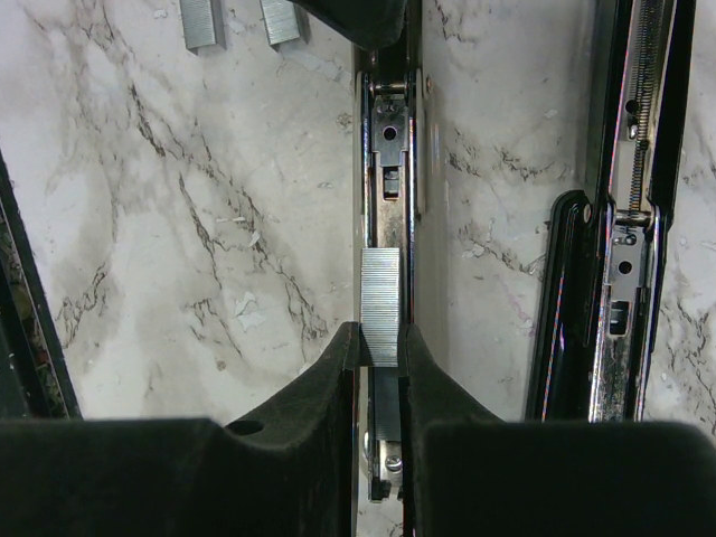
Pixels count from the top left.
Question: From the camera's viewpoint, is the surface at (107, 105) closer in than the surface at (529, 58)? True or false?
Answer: False

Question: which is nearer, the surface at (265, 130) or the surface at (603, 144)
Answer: The surface at (603, 144)

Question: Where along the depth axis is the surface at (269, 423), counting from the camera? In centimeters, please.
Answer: About 7.5cm

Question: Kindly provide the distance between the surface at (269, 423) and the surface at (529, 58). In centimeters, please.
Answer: About 15.3cm

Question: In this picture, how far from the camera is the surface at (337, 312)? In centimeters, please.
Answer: About 19.1cm

